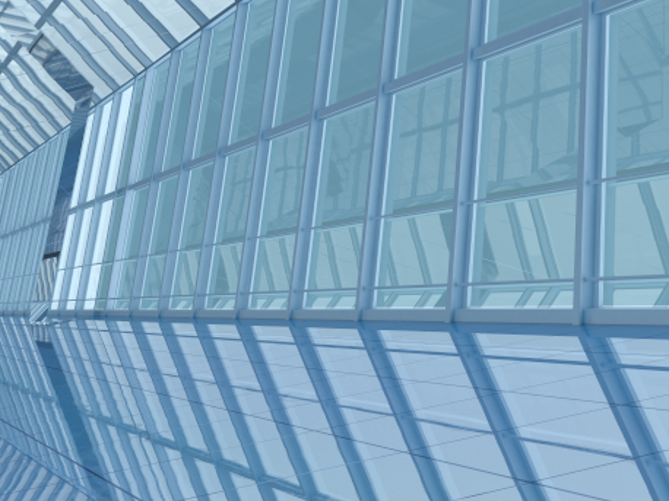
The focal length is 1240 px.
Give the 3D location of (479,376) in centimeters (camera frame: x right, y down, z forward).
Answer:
(78, 63, 736)

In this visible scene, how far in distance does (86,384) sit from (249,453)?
4756 millimetres

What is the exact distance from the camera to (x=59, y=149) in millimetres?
33985

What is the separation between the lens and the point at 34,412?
8.83m

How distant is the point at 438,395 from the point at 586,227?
3128mm

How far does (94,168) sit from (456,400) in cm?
1911

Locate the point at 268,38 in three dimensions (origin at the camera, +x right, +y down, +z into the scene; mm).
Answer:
(-1912, -5983, 36590)

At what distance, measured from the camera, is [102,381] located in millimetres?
10394

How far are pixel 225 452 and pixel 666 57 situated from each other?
4107 centimetres

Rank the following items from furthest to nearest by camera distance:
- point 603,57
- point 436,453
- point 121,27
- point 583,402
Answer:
point 121,27
point 603,57
point 583,402
point 436,453

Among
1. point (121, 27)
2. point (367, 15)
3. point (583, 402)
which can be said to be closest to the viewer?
point (583, 402)

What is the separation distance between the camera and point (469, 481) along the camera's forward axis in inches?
181

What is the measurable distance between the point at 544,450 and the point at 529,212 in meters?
34.2

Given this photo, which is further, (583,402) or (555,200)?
(555,200)

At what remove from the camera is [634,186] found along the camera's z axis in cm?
4231

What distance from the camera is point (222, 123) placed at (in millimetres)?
18995

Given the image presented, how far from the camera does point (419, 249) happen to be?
3508cm

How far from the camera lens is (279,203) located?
3351 cm

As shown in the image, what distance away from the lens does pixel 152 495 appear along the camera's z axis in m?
5.17

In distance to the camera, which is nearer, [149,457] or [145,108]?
[149,457]

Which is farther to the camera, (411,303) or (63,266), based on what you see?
(411,303)

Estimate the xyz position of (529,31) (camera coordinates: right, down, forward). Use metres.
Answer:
(1.67, -1.79, 10.59)

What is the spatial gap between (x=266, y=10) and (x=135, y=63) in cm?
1478
